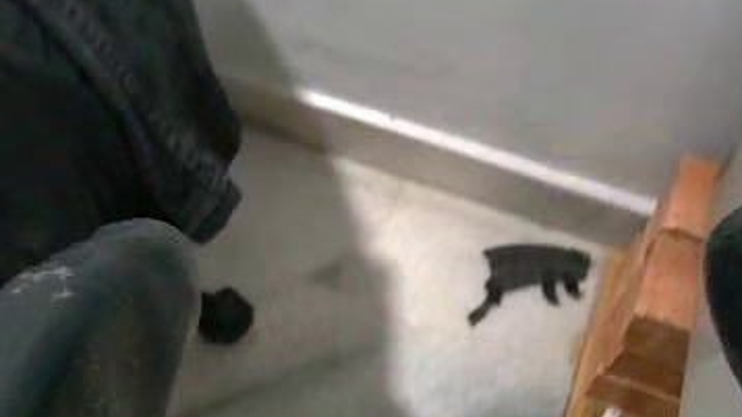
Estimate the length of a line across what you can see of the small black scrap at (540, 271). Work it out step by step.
Physical size: about 12.1 cm
Endpoints: (485, 285), (590, 259)
Apparent size = sqrt((590 - 485)^2 + (285 - 259)^2) = 108 px
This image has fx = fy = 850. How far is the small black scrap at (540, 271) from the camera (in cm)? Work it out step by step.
Depth = focal length * physical size / apparent size = 850 * 12.1 / 108 = 95.2 cm
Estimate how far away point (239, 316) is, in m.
0.850
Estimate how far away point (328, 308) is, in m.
0.888
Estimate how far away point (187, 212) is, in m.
0.512
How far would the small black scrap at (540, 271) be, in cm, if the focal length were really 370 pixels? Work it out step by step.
Depth = focal length * physical size / apparent size = 370 * 12.1 / 108 = 41.5 cm
